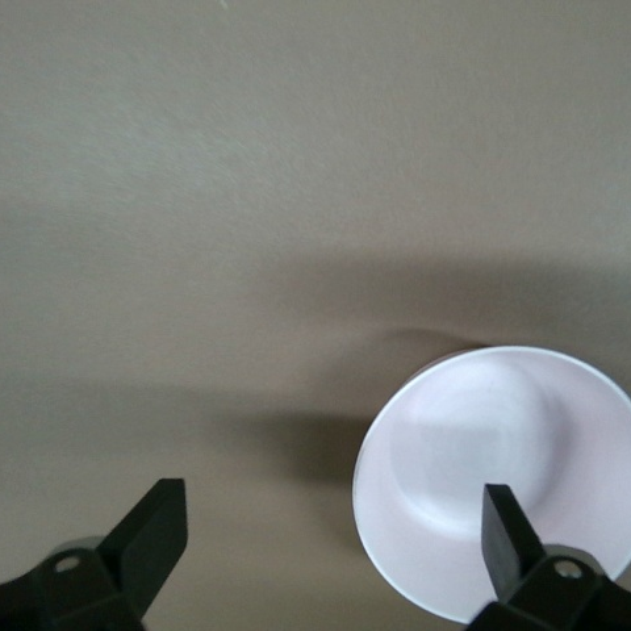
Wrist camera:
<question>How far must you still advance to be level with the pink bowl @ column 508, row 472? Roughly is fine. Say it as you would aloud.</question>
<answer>Eight centimetres.</answer>
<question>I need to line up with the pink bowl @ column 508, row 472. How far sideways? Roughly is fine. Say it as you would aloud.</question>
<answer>Eight centimetres right.</answer>
